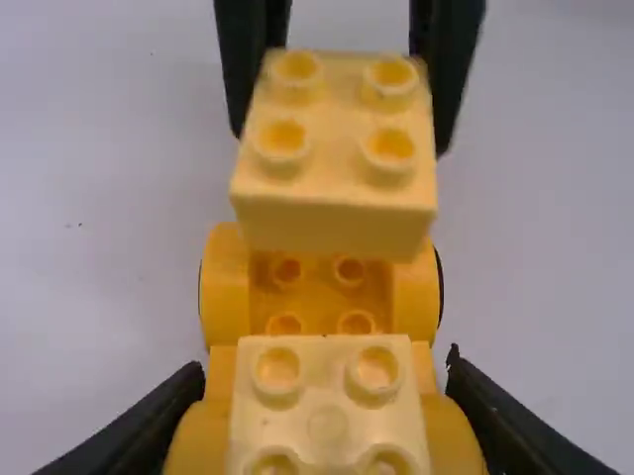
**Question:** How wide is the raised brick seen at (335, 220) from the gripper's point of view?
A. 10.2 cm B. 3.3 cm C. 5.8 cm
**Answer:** B. 3.3 cm

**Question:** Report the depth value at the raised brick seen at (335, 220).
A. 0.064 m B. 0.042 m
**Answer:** A. 0.064 m

